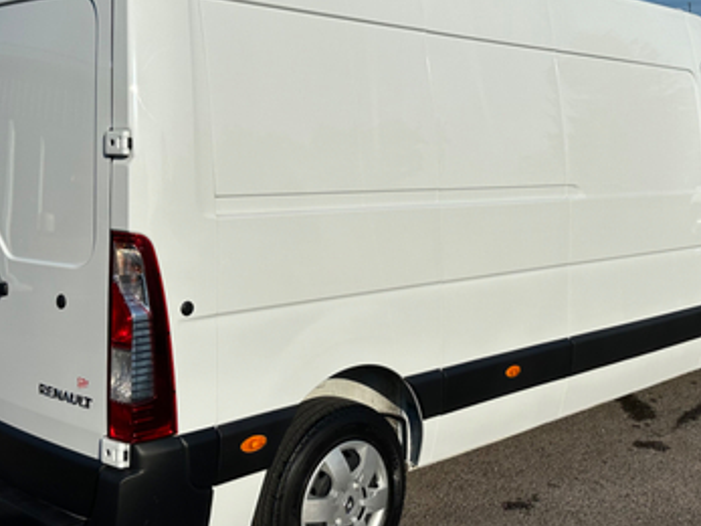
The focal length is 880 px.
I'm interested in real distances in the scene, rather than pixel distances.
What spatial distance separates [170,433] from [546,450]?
2618 millimetres

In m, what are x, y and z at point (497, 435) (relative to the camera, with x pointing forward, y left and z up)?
(4.01, -0.66, -0.77)

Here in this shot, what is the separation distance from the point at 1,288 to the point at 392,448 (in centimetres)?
156

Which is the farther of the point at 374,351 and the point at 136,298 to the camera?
the point at 374,351

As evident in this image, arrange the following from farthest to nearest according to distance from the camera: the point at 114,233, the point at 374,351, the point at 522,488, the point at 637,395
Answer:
the point at 637,395 → the point at 522,488 → the point at 374,351 → the point at 114,233

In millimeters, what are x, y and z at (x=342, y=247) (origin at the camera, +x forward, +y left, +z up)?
(3148, 29, 56)

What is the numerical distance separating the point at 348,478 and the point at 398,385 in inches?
17.5

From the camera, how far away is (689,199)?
489 centimetres

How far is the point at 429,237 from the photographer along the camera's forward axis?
3472mm

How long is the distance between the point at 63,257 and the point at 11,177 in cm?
42

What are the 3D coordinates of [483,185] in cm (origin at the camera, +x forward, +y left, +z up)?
(369, -56, 33)

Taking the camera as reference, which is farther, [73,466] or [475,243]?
[475,243]

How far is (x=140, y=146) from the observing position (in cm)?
257

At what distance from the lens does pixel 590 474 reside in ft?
14.6

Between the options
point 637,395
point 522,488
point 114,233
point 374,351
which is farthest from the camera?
point 637,395

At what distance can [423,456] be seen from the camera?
3.65 meters

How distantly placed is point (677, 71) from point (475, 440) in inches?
96.8

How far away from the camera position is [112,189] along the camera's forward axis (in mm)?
2613

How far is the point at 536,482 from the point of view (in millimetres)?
4342

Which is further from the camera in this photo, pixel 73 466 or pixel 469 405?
pixel 469 405

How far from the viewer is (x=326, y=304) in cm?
312

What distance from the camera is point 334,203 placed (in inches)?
123

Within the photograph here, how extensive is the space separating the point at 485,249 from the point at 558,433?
1738 millimetres
